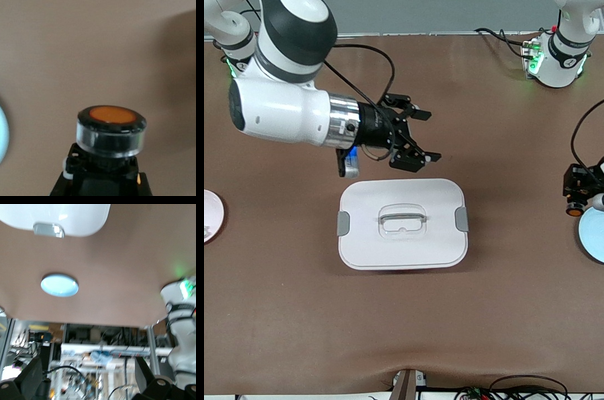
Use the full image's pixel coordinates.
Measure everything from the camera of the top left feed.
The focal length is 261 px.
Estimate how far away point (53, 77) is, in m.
0.449
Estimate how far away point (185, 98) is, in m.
0.495
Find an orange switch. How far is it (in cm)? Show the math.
Pixel: (108, 131)
Endpoints: (76, 128), (144, 134)
Size in pixels = √((144 - 76)² + (134 - 128)²) = 68 px
True size ≈ 3.0 cm
Distance from the camera = focal length · true size / size in pixels = 261 · 3.0 / 68 = 11.5 cm
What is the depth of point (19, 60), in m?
0.435
